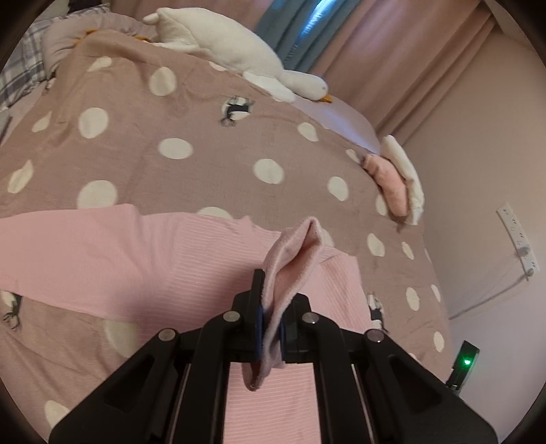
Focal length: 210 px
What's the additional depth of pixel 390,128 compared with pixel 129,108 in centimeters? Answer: 93.1
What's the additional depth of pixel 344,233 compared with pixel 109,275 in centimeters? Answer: 27.0
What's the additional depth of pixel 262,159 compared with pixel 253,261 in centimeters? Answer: 15.1
